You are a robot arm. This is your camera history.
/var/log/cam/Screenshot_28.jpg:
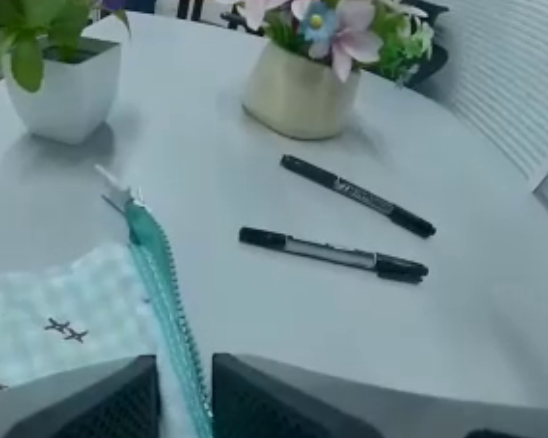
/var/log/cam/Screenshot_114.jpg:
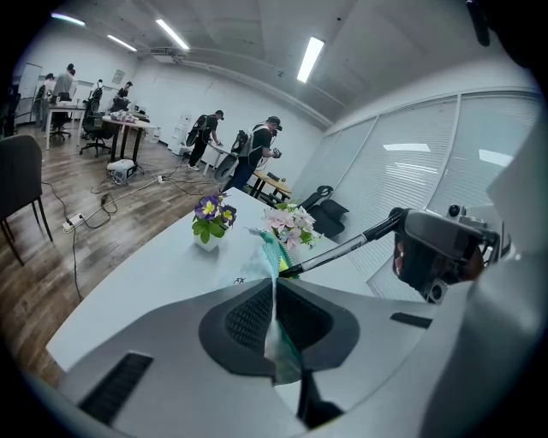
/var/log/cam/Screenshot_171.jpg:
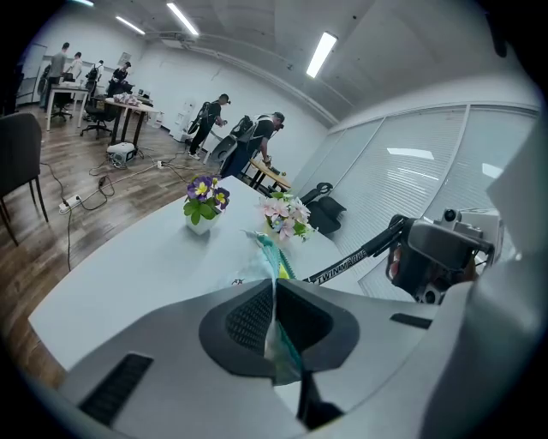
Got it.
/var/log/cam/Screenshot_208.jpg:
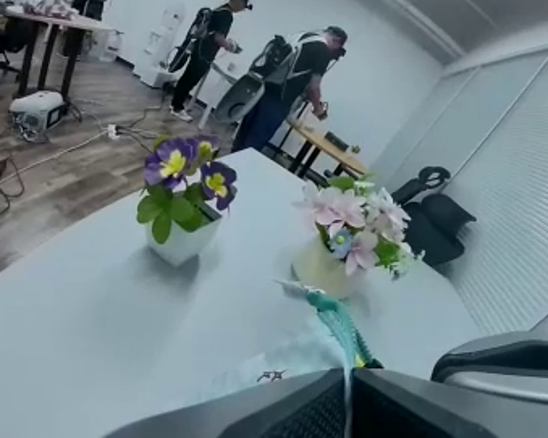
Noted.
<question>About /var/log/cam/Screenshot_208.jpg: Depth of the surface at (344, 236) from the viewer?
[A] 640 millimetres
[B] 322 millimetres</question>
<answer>[B]</answer>
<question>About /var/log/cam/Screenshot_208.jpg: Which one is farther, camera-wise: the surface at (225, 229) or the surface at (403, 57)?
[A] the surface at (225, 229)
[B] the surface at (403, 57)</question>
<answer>[B]</answer>
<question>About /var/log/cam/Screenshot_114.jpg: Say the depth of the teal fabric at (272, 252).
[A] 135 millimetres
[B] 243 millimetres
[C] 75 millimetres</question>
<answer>[A]</answer>
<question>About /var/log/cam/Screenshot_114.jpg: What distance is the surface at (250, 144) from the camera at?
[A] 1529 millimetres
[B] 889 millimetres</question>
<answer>[A]</answer>
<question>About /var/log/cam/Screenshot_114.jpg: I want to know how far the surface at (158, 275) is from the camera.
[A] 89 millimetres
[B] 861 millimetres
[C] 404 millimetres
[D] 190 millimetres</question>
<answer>[D]</answer>
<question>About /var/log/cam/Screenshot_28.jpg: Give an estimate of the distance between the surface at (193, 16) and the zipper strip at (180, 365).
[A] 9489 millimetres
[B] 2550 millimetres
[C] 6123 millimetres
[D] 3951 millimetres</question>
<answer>[B]</answer>
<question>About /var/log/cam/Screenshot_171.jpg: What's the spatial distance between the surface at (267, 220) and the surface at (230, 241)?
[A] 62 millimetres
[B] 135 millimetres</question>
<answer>[B]</answer>
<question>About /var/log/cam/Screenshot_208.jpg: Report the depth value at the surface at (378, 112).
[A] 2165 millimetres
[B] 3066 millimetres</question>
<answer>[B]</answer>
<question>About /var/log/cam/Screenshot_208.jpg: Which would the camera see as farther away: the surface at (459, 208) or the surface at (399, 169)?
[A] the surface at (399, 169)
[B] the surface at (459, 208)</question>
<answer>[A]</answer>
